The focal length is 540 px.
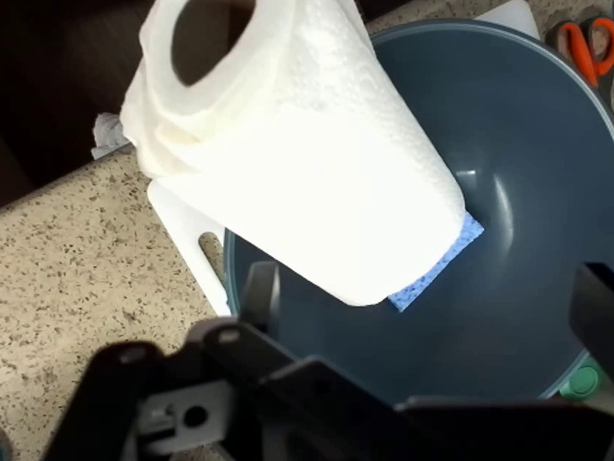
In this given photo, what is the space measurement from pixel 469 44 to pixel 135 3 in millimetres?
1011

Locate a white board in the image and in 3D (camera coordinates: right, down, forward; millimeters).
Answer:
(184, 231), at (-101, 1, 451)

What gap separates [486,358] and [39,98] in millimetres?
1084

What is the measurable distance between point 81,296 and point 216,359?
0.38m

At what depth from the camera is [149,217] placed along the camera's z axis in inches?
17.73

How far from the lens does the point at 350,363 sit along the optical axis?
43.5cm

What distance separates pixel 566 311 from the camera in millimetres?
423

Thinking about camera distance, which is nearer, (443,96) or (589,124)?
(589,124)

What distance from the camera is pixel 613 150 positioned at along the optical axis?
37.5 cm

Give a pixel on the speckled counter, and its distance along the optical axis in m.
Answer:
[35, 273], 0.444 m

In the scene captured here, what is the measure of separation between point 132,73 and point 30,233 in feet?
2.79

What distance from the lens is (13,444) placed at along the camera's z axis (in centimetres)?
46.8

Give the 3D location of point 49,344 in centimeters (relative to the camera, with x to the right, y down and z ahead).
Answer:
(-21.2, 9.4, 45.7)

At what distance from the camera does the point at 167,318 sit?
47.1cm

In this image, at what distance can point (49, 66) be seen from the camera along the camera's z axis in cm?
115.8

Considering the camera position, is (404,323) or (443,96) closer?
(443,96)

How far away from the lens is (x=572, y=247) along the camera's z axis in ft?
1.40

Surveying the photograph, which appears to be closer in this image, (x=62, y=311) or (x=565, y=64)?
(x=565, y=64)

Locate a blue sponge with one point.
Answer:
[438, 264]

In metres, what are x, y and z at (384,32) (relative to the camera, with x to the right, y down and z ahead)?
(0.047, -0.119, 0.326)
